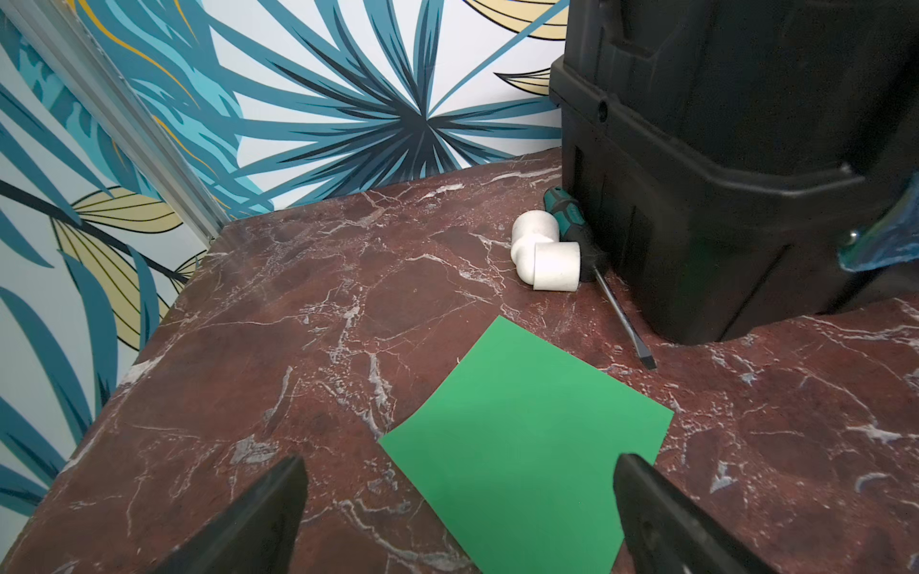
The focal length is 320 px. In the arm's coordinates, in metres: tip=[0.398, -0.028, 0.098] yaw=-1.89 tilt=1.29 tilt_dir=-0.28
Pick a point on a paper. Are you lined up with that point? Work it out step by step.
Paper: pixel (509, 449)
Where the gripper would land if lowered vertically: (483, 537)
Gap right in the image ≈ 0.017 m
Gap up in the image ≈ 0.037 m
Image right, in the arm's axes = (cos(yaw), sin(yaw)) = (cos(-1.89), sin(-1.89)) = (-0.314, -0.949)
Image up, in the arm's axes = (-sin(yaw), cos(yaw)) = (0.949, -0.314)
Move = gap right × image right + gap up × image up = 0.017 × (-0.314, -0.949) + 0.037 × (0.949, -0.314) = (0.030, -0.028) m
Goal = tip + move = (0.398, -0.028) + (0.030, -0.028) = (0.428, -0.056) m
Length of the move = √(0.030² + (-0.028)²) = 0.041 m
Lined up (within 0.02 m)? 0.041 ≥ 0.02, so no
